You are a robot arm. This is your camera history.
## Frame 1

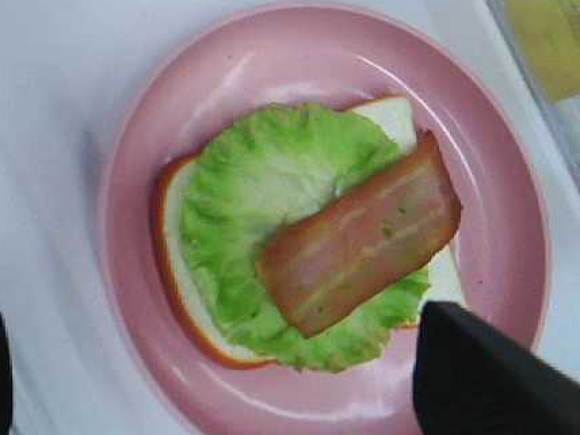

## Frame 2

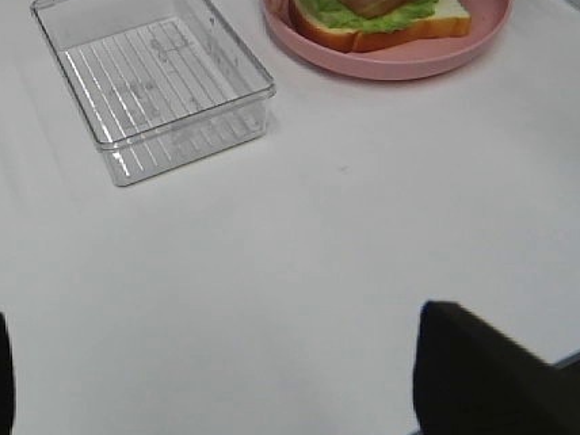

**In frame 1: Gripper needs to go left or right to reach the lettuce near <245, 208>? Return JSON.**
{"answer": "right"}

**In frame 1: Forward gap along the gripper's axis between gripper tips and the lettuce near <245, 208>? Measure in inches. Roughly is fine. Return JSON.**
{"answer_in": 6}

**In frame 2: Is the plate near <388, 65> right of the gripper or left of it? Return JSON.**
{"answer": "right"}

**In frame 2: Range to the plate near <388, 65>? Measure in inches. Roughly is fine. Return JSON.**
{"answer_in": 20}

